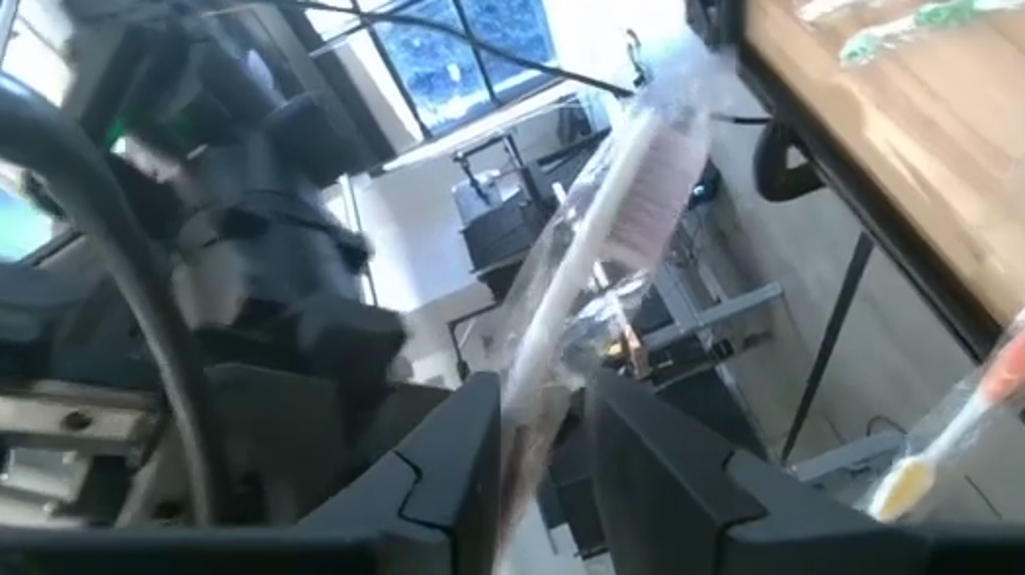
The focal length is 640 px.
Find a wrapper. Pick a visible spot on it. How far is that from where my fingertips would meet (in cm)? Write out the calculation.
Where the fingertips would meet: pixel (548, 387), depth ≈ 11.0 cm
Wrapper: pixel (990, 394), depth ≈ 24.5 cm
Forward = object depth − fingertip depth = 24.5 − 11.0 = 13.5 cm
Right of the fingertips ≈ 18.6 cm
Down from the fingertips ≈ 2.7 cm
Total distance = √(forward² + right² + down²) = √(13.5² + 18.6² + 2.7²) = 23.1 cm
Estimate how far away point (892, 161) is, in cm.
44.5
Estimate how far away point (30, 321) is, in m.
0.12
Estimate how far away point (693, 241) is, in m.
4.21
